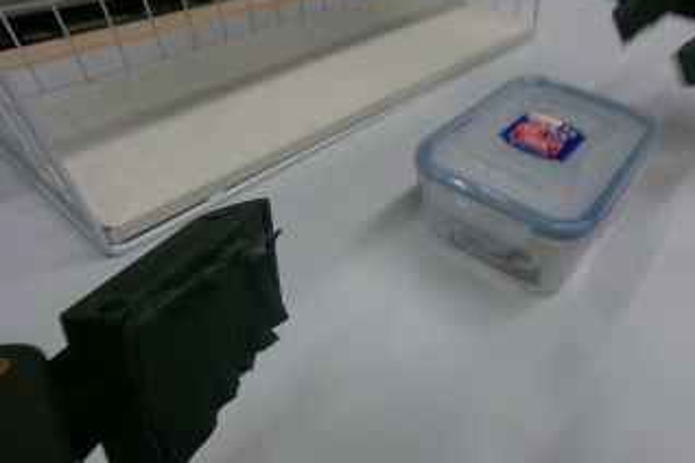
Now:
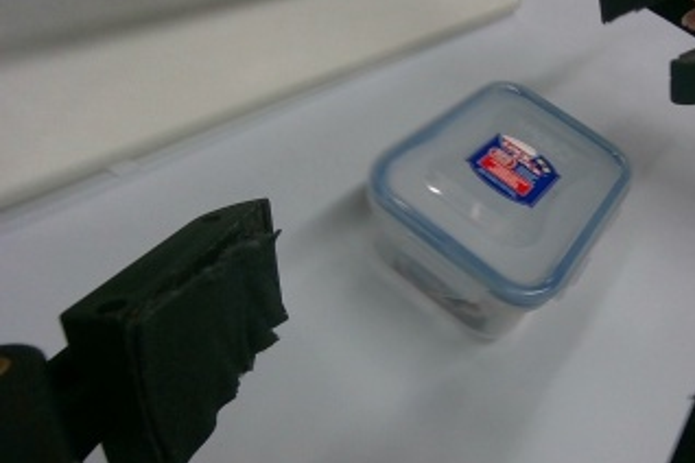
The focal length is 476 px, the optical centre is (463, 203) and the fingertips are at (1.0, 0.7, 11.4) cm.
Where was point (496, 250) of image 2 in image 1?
[535, 196]
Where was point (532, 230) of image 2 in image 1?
[567, 179]
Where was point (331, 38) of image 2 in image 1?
[372, 78]
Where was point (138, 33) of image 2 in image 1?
[217, 100]
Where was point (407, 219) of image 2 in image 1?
[451, 182]
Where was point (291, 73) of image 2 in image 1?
[342, 108]
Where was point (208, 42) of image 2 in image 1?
[271, 97]
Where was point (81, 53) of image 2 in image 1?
[176, 119]
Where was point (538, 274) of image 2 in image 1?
[577, 210]
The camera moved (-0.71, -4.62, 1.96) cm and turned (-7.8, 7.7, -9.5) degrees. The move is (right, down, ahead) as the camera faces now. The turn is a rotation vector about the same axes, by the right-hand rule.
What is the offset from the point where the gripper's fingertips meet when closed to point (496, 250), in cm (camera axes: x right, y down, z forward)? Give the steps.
Match in image 1: (535, 196)
Lens distortion: small
Corrected for the turn = (535, 196) rotated by (7.8, -7.7, 9.5) degrees = (477, 138)
Parallax in y = 138 − 250 = -112 px
Pixels from centre = 138 − 203 = -65 px
Depth = (focal length × move down − pixels from centre × move ahead) / parallax = (476 × (-4.62) − (-65) × 1.96) / (-112) = (-2199.12 − (-127.4)) / (-112) = -2071.72 / (-112) = 18.5 cm
Right of the camera = (x − centre x) × depth / focal length = (496 − 463) × 18.5 / 476 = 1.3 cm
Down from the camera = (y − centre y) × depth / focal length = (250 − 203) × 18.5 / 476 = 1.8 cm
From the fingertips = (right, down, depth) − fingertips = (1.3, 1.8, 18.5) − (1.0, 0.7, 11.4) = (0.3, 1.1, 7.1) cm
Between the fingers? no
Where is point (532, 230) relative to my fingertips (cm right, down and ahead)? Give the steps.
Match in image 1: (567, 179)
Lens distortion: small
Corrected for the turn = (567, 179) rotated by (7.8, -7.7, 9.5) degrees = (511, 127)
Parallax in y = 127 − 230 = -103 px
Pixels from centre = 127 − 203 = -76 px
Depth = (focal length × move down − pixels from centre × move ahead) / parallax = (476 × (-4.62) − (-76) × 1.96) / (-103) = (-2199.12 − (-148.96)) / (-103) = -2050.16 / (-103) = 19.9 cm
Right of the camera = (x − centre x) × depth / focal length = (532 − 463) × 19.9 / 476 = 2.9 cm
Down from the camera = (y − centre y) × depth / focal length = (230 − 203) × 19.9 / 476 = 1.1 cm
From the fingertips = (right, down, depth) − fingertips = (2.9, 1.1, 19.9) − (1.0, 0.7, 11.4) = (1.9, 0.4, 8.5) cm
Between the fingers? no
